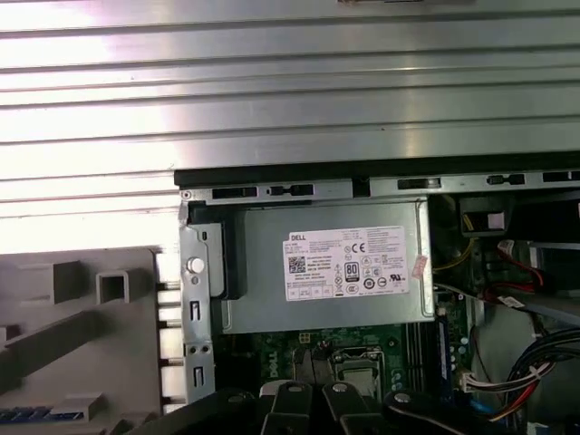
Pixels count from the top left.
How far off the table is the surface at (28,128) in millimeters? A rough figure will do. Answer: 0
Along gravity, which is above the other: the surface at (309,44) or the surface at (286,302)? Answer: surface at (286,302)
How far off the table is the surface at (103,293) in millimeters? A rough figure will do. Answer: 39
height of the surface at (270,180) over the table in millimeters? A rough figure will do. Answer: 166
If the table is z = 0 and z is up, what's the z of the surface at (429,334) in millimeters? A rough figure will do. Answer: 21
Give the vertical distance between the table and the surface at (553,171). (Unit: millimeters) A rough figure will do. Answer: 165
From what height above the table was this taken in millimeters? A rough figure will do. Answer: 380
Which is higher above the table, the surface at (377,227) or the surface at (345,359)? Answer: surface at (377,227)
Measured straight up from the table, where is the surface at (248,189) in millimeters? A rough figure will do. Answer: 165
